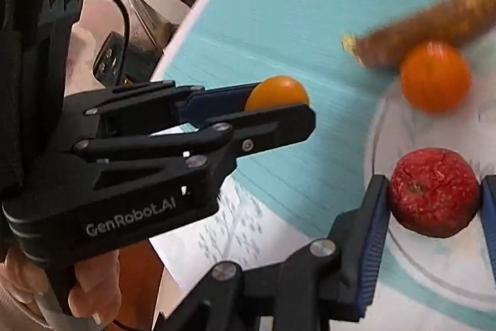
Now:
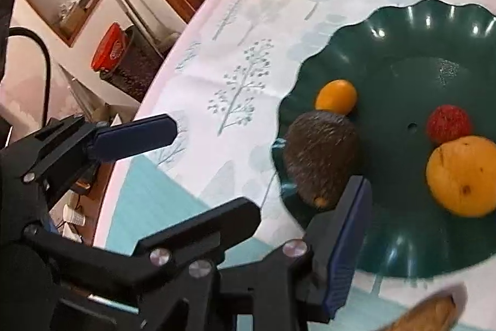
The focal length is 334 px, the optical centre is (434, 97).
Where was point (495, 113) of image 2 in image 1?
out of view
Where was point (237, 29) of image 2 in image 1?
out of view
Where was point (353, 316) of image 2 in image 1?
hidden
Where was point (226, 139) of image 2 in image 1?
out of view
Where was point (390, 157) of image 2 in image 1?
out of view
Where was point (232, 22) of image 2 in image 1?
out of view
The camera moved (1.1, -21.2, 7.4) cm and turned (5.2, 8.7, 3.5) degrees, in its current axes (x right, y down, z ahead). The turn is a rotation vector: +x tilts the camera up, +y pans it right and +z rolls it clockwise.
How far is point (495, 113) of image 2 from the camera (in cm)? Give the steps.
Match in image 1: out of view, so can't triangulate
Estimated depth ~ 26.4 cm
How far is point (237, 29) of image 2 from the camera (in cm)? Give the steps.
Match in image 1: out of view, so can't triangulate
Estimated depth ~ 39.6 cm
